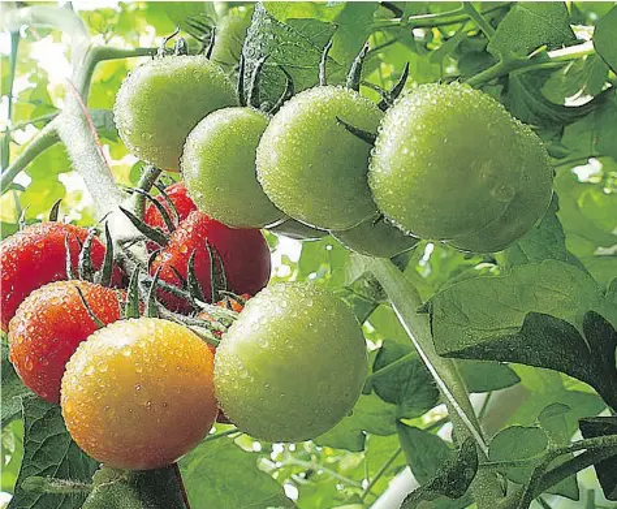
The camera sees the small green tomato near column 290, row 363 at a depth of 20.1 inches.
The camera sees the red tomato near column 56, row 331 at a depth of 22.8 inches.
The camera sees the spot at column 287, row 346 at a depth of 20.2 inches.
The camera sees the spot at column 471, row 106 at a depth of 18.9 inches.
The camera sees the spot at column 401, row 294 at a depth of 27.4 inches.
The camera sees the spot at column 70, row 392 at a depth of 20.7 inches.
